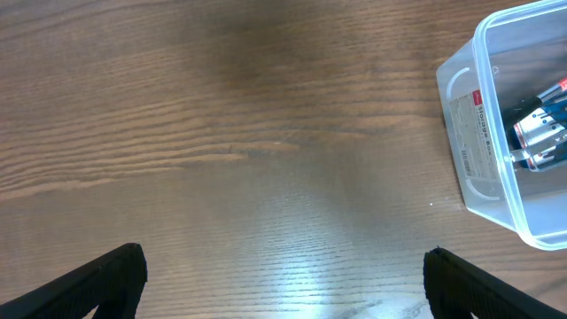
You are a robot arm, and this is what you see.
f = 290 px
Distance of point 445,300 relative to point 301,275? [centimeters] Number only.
25.6
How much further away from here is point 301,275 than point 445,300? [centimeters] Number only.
23.8
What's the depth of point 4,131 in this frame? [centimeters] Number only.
34.6
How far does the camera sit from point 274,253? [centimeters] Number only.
32.4
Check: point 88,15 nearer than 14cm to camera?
Nope.
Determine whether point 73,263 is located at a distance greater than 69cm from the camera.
Nope.
